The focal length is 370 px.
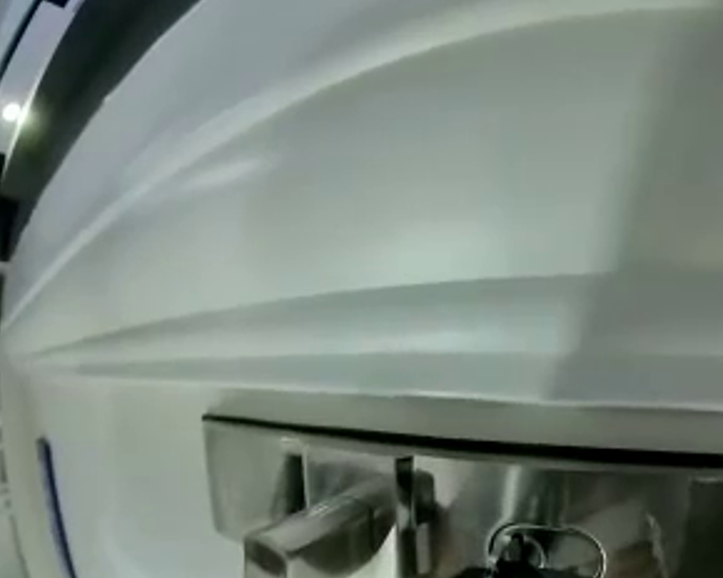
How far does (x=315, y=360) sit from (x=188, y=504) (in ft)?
0.644

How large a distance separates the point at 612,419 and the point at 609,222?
0.062 metres

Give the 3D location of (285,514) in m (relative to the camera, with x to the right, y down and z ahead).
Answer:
(-0.044, 0.108, 0.172)

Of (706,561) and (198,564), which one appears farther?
(198,564)

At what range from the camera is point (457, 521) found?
0.110 metres

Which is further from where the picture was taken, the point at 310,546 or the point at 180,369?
the point at 180,369

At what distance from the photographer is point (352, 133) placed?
11.7 cm

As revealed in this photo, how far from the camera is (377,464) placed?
0.441 ft

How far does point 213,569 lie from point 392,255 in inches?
9.99

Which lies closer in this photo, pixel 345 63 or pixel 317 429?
pixel 345 63

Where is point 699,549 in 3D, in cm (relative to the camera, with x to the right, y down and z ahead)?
(9.5, 7.3, 6.2)

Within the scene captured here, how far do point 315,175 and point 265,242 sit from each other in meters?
0.031

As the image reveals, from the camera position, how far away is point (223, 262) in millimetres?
160

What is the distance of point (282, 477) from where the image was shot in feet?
0.571

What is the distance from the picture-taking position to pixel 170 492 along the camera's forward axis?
25.8cm

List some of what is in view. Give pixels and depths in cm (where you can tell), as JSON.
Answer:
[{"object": "key", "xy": [492, 574]}, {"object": "handle", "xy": [317, 529], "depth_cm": 11.5}, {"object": "ring", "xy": [542, 559]}]

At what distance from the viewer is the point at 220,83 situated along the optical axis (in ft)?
0.544

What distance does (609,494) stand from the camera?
0.083 m
